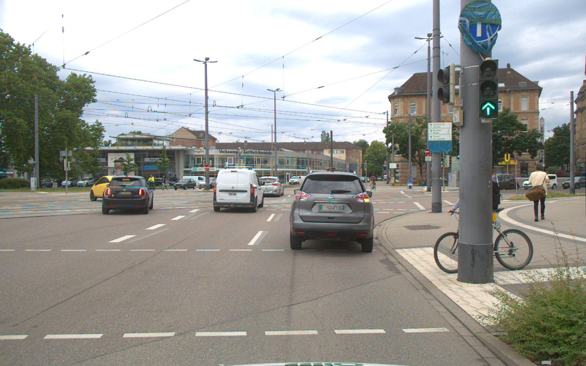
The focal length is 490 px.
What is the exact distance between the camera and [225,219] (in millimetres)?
18067

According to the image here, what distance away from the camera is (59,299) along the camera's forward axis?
20.2 feet

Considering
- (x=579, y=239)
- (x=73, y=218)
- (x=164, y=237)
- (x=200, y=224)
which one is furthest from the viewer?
(x=73, y=218)

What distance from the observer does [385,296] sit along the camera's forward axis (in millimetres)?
6620

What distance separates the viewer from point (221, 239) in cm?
1256

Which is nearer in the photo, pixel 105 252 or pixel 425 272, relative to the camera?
pixel 425 272

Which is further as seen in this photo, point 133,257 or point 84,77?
point 84,77

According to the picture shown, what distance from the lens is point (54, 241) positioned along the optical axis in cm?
1193

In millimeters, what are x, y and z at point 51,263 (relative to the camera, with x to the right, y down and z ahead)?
(-4349, 1412, 8686)

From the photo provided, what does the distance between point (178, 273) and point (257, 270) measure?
4.31 ft

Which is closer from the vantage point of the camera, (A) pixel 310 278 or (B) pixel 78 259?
(A) pixel 310 278

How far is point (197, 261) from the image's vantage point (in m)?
9.16

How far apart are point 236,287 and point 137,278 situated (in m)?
1.67

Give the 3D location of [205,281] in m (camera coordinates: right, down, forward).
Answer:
(-1.38, 1.45, 7.37)

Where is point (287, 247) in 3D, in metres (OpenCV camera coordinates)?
(-0.23, 1.47, 11.28)

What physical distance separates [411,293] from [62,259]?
254 inches

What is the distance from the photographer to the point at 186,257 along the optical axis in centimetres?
962

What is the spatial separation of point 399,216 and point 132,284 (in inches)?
567

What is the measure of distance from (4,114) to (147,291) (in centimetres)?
6438

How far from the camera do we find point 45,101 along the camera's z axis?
66.2m

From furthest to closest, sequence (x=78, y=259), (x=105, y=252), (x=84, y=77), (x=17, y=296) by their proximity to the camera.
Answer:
(x=84, y=77) → (x=105, y=252) → (x=78, y=259) → (x=17, y=296)

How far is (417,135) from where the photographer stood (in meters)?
77.3

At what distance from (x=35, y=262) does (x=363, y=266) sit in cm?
588
